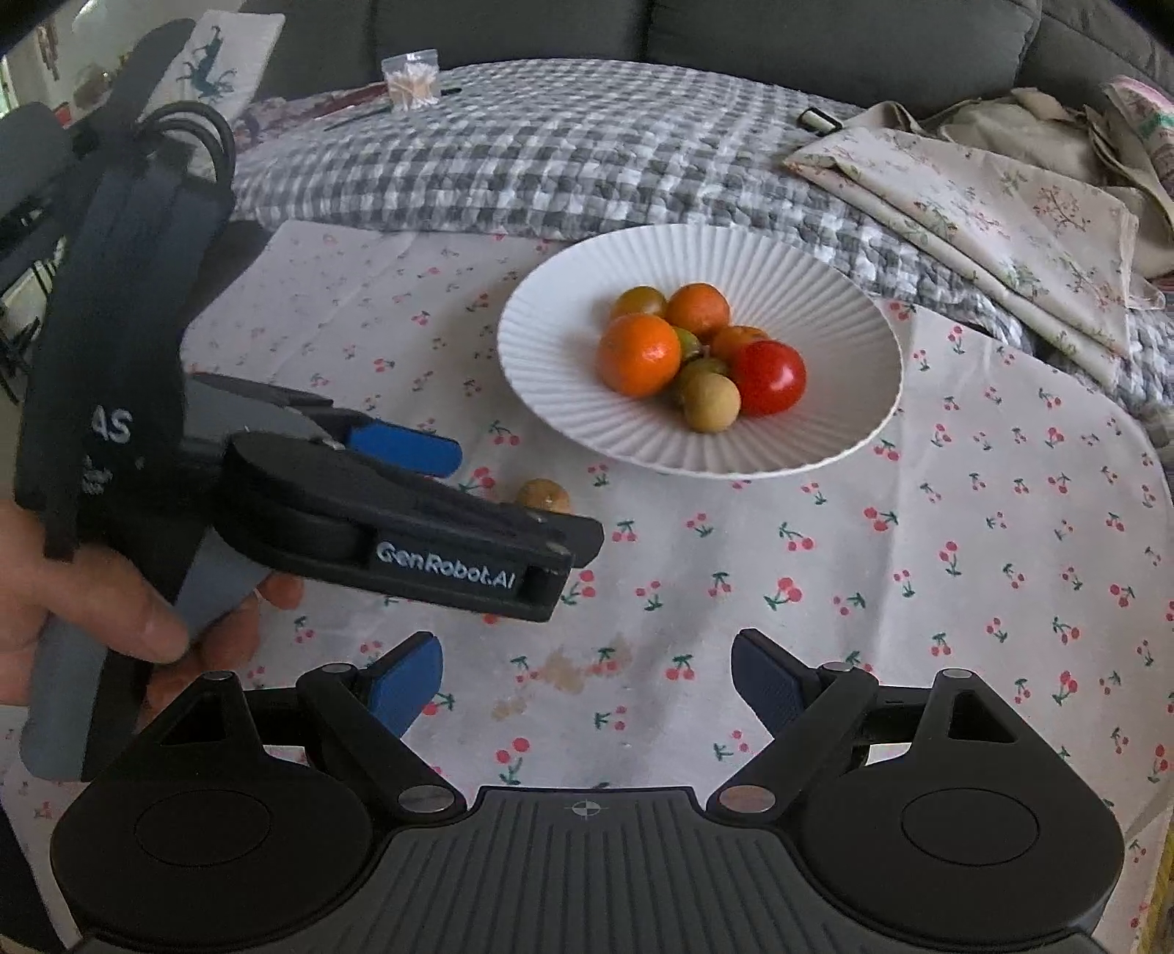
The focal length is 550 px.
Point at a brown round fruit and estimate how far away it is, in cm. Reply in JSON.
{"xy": [642, 299], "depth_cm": 28.6}
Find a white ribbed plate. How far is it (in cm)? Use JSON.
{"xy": [780, 289], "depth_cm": 30.5}
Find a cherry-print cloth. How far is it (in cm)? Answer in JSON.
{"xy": [996, 534], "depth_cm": 22.3}
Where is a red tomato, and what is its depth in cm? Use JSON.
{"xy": [768, 376], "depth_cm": 24.1}
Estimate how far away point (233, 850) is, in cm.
4.1
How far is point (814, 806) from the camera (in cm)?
5.3
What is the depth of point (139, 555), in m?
0.11
